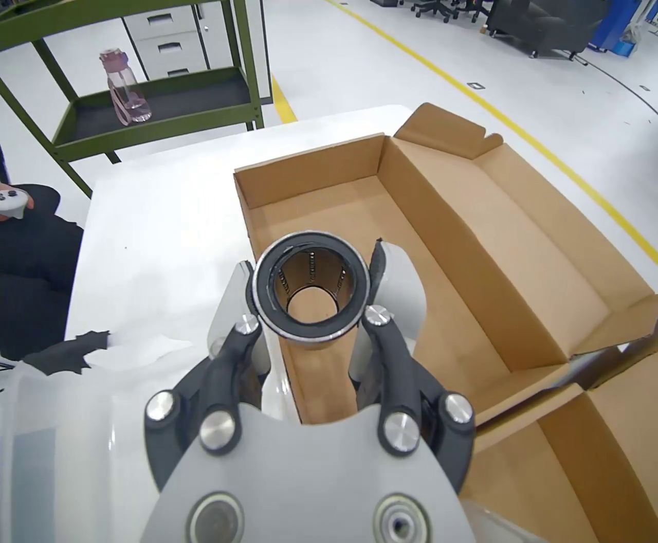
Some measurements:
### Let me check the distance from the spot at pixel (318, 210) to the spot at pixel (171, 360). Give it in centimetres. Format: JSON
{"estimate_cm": 24.6}

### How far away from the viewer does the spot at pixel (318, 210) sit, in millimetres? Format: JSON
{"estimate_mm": 340}

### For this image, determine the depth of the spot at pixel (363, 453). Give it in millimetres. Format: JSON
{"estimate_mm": 54}

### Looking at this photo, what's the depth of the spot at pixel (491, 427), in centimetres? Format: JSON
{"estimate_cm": 16.2}

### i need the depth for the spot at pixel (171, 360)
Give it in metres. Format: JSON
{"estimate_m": 0.247}

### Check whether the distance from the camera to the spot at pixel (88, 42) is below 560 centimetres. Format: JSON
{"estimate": true}

